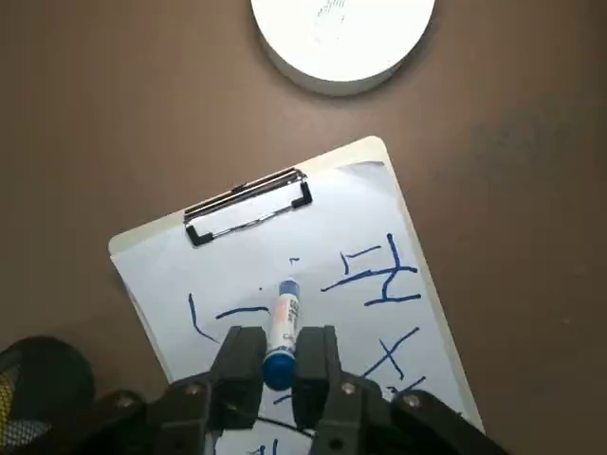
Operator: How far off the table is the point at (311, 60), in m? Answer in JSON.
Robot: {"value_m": 0.033}
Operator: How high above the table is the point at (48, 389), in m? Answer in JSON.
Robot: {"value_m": 0.041}
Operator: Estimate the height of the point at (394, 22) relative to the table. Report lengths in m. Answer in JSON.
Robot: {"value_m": 0.033}
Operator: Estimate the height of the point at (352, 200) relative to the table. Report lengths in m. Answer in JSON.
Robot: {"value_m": 0.000}
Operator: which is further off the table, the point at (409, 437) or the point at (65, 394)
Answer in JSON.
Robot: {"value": "point at (409, 437)"}
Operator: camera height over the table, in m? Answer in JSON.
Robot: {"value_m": 0.276}
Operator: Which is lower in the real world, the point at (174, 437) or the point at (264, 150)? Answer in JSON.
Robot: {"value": "point at (264, 150)"}
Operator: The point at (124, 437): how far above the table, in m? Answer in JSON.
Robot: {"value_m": 0.194}
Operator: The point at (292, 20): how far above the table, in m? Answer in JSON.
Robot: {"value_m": 0.031}
